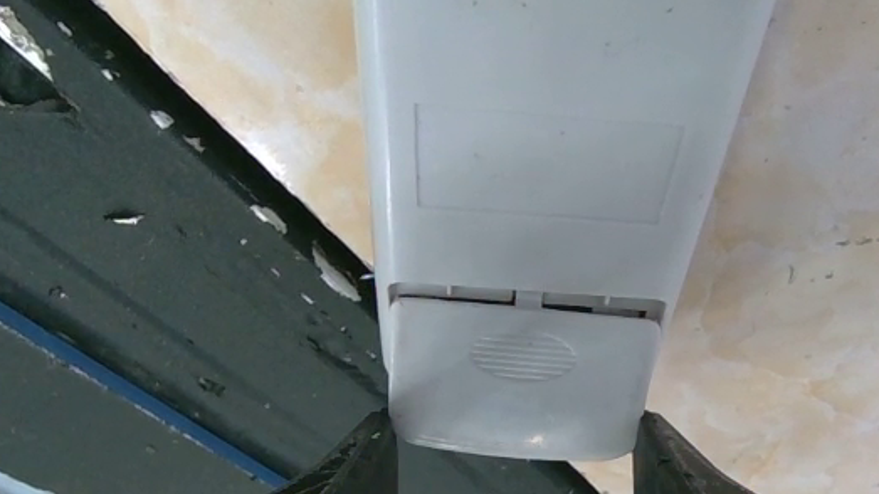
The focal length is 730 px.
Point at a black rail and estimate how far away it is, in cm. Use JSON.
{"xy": [79, 252], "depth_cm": 13.8}
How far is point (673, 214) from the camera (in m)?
0.112
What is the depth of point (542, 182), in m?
0.107
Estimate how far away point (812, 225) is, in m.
0.138
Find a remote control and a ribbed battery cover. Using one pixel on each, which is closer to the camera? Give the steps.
Remote control: at (567, 68), depth ≈ 9.5 cm
Ribbed battery cover: at (525, 378), depth ≈ 13.5 cm
Comparison: 9.5 < 13.5
Closer: remote control
